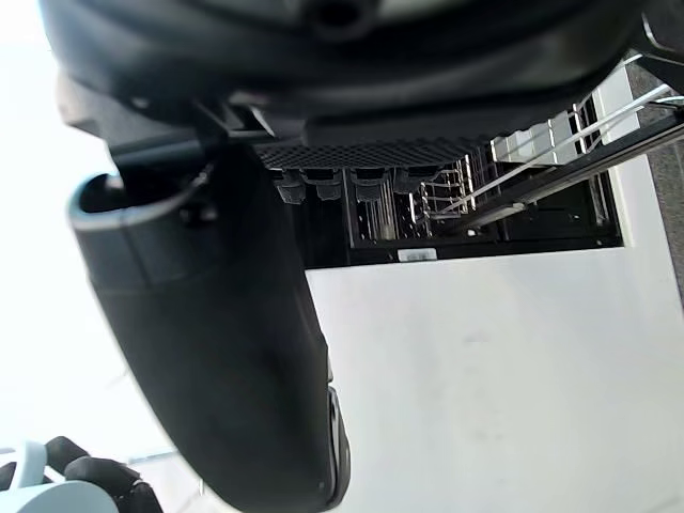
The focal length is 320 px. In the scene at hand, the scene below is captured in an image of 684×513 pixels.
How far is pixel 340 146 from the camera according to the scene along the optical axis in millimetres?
71

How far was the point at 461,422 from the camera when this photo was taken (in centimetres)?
42.2

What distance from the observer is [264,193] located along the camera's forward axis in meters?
0.063

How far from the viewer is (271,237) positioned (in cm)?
6.2

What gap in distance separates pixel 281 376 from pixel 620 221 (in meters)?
0.730

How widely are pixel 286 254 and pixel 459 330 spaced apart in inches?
16.90

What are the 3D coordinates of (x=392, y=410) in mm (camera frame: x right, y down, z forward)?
(58, 185, 400)

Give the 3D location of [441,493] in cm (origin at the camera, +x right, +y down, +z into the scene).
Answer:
(11.8, 28.4, 39.6)

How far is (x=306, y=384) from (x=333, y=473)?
2.7 cm

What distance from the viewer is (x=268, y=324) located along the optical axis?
0.202 feet

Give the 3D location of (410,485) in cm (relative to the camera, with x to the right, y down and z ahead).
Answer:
(7.8, 26.9, 38.8)

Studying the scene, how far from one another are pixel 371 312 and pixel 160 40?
0.389 m

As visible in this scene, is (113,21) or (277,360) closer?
(113,21)

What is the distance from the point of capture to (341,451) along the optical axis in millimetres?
87

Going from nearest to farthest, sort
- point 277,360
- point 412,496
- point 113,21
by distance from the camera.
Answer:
point 113,21 → point 277,360 → point 412,496

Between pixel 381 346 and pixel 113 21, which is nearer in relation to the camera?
pixel 113 21

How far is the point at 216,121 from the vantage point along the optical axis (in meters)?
0.056

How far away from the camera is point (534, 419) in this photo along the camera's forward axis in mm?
454

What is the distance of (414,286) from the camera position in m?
0.442

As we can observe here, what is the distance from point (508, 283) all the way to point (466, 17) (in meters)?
0.503

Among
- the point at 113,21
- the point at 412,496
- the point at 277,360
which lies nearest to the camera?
the point at 113,21

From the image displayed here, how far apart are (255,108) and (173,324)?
38 mm

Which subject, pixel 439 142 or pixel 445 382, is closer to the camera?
pixel 439 142
